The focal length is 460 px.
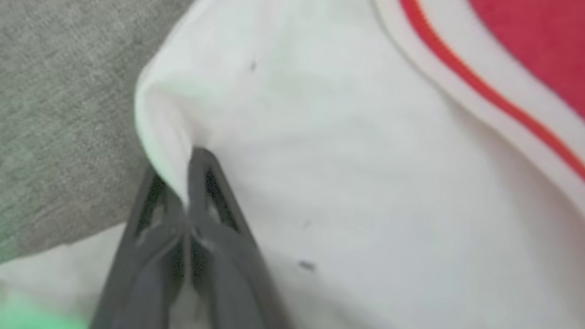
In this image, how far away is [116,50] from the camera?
0.395 ft

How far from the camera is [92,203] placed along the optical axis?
114 mm

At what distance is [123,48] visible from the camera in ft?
0.396

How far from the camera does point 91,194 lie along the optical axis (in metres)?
0.114
